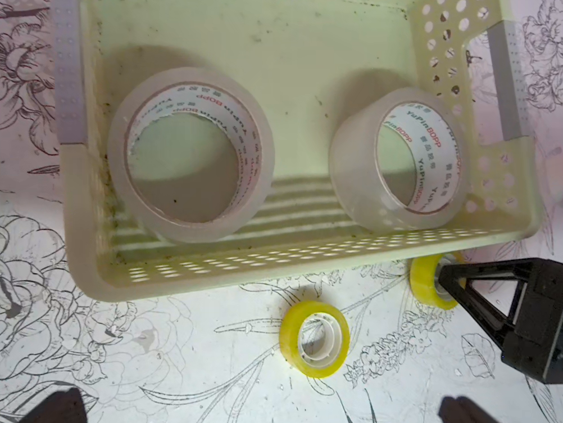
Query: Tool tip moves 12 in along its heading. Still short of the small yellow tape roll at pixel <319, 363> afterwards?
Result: No
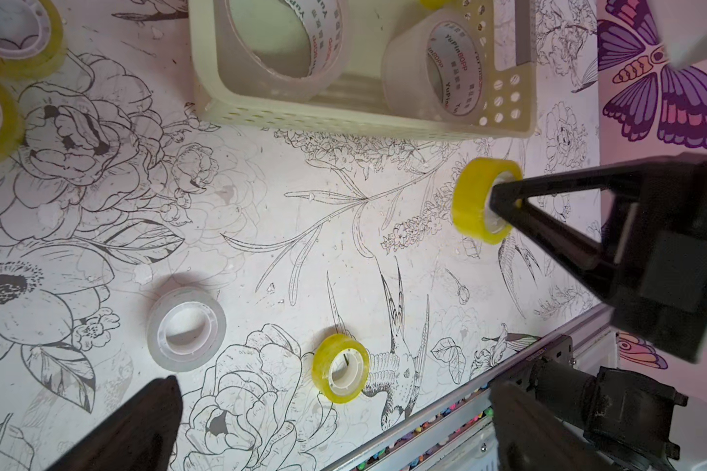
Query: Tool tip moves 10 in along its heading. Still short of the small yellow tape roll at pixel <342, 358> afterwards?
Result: No
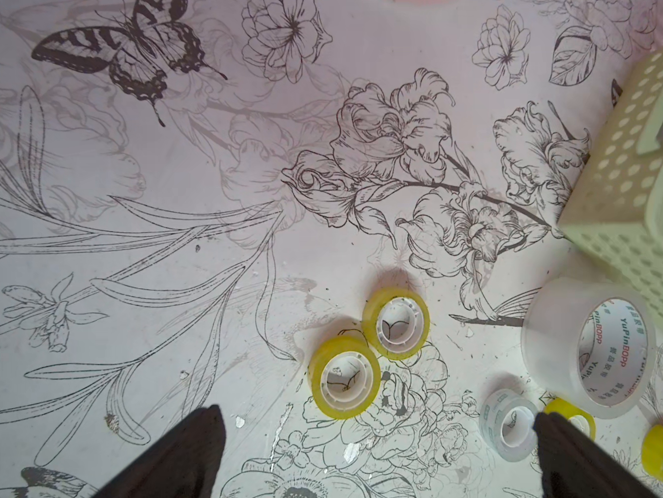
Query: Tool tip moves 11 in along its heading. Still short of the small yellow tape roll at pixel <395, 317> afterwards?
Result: No
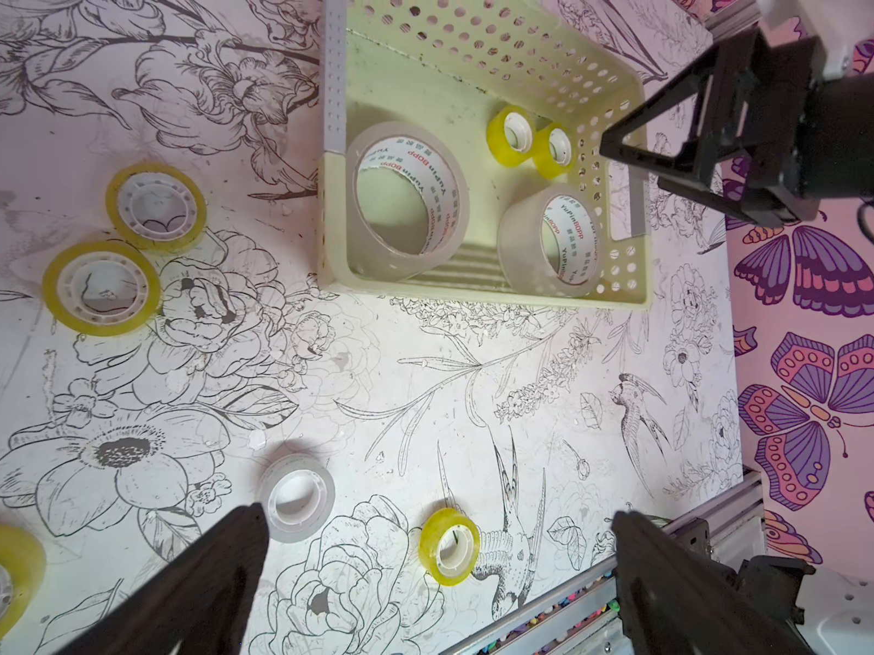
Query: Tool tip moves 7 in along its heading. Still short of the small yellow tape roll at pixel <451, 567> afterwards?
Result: No
